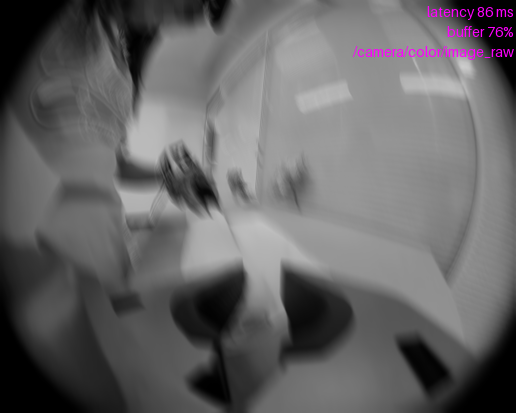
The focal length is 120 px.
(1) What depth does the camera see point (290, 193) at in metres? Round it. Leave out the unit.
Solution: 0.64
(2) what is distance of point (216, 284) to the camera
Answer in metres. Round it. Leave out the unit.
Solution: 0.07
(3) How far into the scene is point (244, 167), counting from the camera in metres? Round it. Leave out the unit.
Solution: 1.02
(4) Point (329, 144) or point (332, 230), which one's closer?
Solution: point (332, 230)
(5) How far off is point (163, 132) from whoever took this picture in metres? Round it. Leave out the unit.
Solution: 1.75
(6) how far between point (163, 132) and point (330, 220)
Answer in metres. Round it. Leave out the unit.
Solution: 2.90
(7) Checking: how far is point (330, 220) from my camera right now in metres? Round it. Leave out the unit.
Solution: 0.45
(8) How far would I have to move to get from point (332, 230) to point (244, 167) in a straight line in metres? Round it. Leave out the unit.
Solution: 0.86
